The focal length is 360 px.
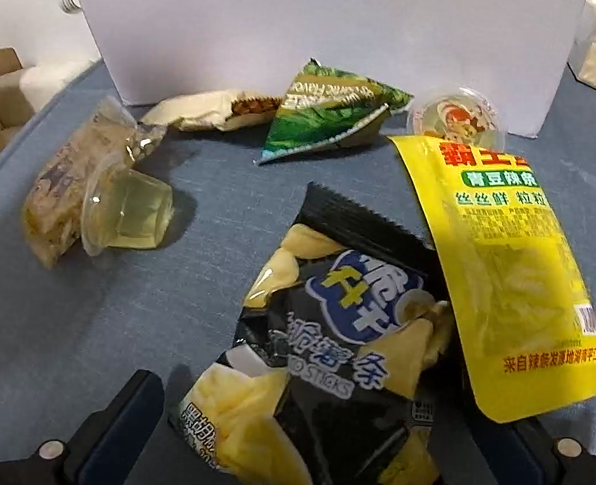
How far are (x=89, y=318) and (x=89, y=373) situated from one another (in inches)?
1.01

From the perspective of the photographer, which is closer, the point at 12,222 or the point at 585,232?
the point at 585,232

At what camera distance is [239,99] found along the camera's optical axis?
0.525 feet

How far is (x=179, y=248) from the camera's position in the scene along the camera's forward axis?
15.0 cm

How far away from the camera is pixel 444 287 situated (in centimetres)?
9.6

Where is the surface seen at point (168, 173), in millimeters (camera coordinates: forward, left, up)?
(178, 68, 37)

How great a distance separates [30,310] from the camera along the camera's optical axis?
14.0cm

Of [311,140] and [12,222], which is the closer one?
[311,140]

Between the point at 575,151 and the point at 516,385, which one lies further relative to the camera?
the point at 575,151

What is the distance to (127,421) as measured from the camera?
79 millimetres

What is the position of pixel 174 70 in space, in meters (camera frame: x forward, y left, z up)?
(0.194, 0.077, 0.109)

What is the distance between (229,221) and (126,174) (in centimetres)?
5.3

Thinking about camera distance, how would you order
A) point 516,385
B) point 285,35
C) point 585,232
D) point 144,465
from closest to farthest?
point 516,385 < point 144,465 < point 585,232 < point 285,35

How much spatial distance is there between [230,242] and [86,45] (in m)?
0.785

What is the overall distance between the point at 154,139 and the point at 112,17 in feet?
0.320

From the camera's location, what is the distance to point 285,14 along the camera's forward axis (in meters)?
0.152

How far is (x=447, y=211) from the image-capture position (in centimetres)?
11.3

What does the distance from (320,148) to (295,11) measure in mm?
73

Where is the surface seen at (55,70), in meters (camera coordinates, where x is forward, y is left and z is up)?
(0.633, 0.579, 0.427)

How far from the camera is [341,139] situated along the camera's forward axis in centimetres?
15.5

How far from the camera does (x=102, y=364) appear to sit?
0.401 feet

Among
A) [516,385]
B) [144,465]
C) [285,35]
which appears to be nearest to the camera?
[516,385]

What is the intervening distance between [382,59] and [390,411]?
16.4 cm
